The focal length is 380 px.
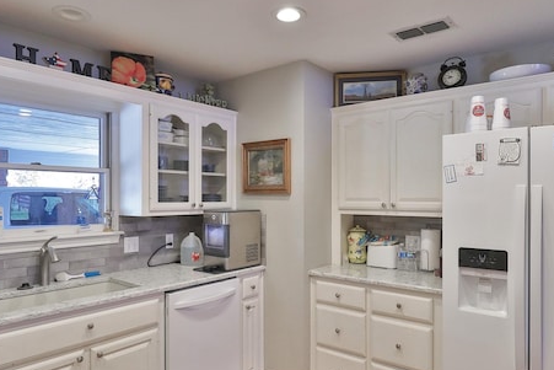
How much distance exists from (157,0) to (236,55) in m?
0.84

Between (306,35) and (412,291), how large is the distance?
1737 mm

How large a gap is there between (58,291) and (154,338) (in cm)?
67

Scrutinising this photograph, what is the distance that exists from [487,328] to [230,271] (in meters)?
1.64

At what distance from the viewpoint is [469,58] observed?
8.99 feet

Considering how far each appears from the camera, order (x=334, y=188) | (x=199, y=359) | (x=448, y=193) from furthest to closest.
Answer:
1. (x=334, y=188)
2. (x=199, y=359)
3. (x=448, y=193)

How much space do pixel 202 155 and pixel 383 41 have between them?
157cm

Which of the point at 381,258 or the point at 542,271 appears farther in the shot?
the point at 381,258

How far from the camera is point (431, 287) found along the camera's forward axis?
234 centimetres

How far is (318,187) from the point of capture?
117 inches

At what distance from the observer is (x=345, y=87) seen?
122 inches

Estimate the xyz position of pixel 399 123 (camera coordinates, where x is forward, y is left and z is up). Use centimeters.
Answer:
(276, -89, 44)

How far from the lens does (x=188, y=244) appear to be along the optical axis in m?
2.97

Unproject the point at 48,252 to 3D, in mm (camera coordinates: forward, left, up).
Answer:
(2337, 1397, -413)

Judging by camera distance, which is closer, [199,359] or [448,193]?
[448,193]

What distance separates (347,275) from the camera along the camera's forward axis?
2683 mm

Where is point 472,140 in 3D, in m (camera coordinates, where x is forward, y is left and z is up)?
(2.01, -1.03, 0.23)

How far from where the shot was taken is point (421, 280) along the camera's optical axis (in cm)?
250

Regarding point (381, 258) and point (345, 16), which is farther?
point (381, 258)

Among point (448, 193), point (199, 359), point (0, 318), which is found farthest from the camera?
point (199, 359)

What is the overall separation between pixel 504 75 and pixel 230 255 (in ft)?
7.06

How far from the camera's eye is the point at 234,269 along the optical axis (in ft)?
9.16

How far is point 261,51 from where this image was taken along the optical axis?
104 inches
